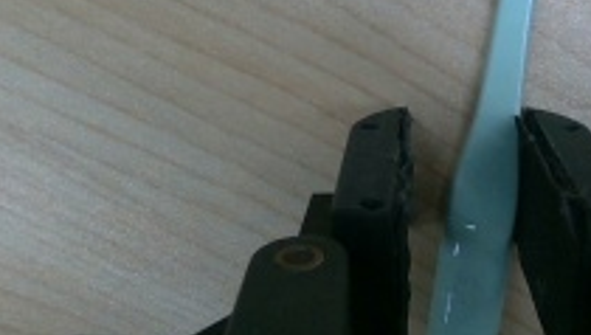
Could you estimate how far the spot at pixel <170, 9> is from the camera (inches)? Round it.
Maybe 4 inches.
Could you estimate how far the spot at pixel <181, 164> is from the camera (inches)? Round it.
Maybe 5 inches.
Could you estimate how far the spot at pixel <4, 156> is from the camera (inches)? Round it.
Maybe 5 inches.
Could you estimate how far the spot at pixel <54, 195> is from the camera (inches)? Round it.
Maybe 5 inches.
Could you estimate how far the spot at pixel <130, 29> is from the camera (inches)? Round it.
Maybe 4 inches.
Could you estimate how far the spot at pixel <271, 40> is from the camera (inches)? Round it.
Maybe 4 inches.
